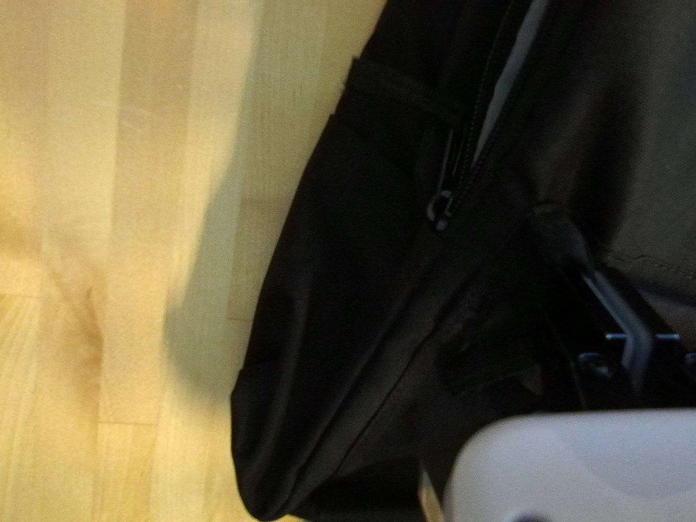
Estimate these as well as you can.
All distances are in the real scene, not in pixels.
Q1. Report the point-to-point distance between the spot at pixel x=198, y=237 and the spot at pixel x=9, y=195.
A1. 83 mm.

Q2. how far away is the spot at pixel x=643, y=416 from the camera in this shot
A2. 76 mm.

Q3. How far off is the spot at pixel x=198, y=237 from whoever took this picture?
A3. 259 mm.

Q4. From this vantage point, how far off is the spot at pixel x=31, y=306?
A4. 252 mm.

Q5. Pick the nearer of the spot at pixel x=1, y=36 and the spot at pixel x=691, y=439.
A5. The spot at pixel x=691, y=439.

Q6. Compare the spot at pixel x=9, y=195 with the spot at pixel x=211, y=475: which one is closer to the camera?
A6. The spot at pixel x=9, y=195.

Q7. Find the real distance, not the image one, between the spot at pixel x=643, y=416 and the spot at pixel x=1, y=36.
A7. 273 mm.

